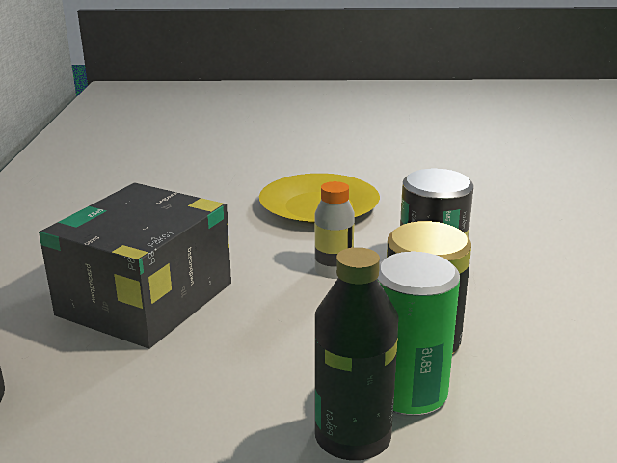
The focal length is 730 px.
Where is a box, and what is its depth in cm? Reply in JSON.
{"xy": [137, 261], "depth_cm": 64.5}
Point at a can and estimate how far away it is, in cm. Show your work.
Location: (421, 327)
Edge pixels: (418, 252), (418, 414)
Size in pixels = 414 − 252 = 162 px
True size ≈ 13.2 cm
Depth = focal length × true size / size in pixels = 730 × 13.2 / 162 = 59.5 cm
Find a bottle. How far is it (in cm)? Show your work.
Location: (355, 360)
Edge pixels: (314, 354), (395, 354)
Size in pixels = 395 − 314 = 81 px
True size ≈ 5.9 cm
Depth = focal length × true size / size in pixels = 730 × 5.9 / 81 = 53.2 cm
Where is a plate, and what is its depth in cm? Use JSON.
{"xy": [307, 195], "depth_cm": 99.8}
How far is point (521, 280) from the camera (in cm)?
79.9
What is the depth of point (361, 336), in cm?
50.7
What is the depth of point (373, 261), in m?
0.507
